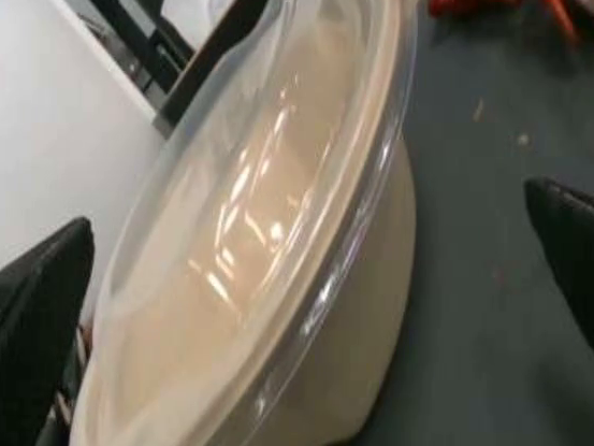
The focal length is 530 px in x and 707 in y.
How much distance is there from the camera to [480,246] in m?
0.197

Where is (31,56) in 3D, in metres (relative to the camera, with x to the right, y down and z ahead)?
(-0.222, -0.104, 0.419)

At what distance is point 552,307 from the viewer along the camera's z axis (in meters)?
0.162

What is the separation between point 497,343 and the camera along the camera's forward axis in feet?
0.557

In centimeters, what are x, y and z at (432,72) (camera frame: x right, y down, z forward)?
(7.4, -6.2, 28.8)

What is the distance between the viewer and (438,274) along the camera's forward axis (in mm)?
206

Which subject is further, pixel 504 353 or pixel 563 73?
pixel 563 73

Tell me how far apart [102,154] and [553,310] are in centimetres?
39.0

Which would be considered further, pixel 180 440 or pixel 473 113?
pixel 473 113

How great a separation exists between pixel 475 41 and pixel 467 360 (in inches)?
5.69

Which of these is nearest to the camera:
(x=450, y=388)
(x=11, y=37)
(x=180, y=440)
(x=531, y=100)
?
(x=180, y=440)

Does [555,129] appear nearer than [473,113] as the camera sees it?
Yes

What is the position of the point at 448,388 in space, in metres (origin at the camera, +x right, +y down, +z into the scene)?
(0.048, 0.039, 0.175)

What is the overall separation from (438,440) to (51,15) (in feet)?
1.304

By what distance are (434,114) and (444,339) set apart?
0.107 meters

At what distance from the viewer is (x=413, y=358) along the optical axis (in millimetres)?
193

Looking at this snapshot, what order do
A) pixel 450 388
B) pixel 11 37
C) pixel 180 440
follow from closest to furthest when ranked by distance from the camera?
pixel 180 440 < pixel 450 388 < pixel 11 37

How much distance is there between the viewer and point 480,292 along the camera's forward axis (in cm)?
18.5

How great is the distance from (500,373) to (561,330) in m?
0.020

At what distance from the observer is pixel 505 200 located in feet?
0.651

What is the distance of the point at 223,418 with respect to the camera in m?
0.135

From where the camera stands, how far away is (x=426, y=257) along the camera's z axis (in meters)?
0.216

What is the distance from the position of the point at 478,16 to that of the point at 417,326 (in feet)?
0.479
